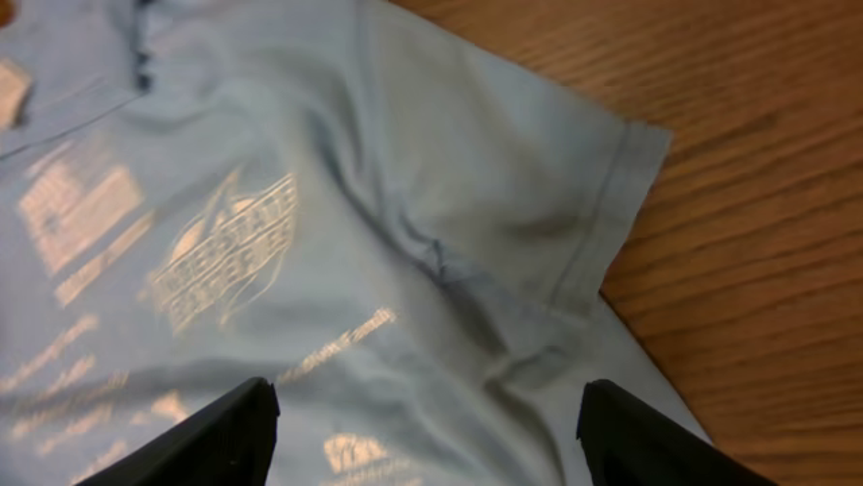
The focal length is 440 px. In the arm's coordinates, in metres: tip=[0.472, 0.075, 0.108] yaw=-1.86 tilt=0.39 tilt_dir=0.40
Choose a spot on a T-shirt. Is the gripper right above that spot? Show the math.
T-shirt: pixel (325, 218)
Spot straight below the gripper: (489, 288)
Error right in the image ≈ -0.082 m
Error up in the image ≈ 0.031 m
Image right, in the arm's axes = (cos(yaw), sin(yaw)) = (cos(-1.86), sin(-1.86)) = (-0.285, -0.958)
Image up, in the arm's axes = (-sin(yaw), cos(yaw)) = (0.958, -0.285)
Move = error right × image right + error up × image up = -0.082 × (-0.285, -0.958) + 0.031 × (0.958, -0.285) = (0.053, 0.070) m
Goal = tip + move = (0.472, 0.075) + (0.053, 0.070) = (0.525, 0.145) m
Distance to move = √(0.053² + 0.070²) = 0.088 m
Lined up (within 0.02 m)? 0.088 ≥ 0.02, so no
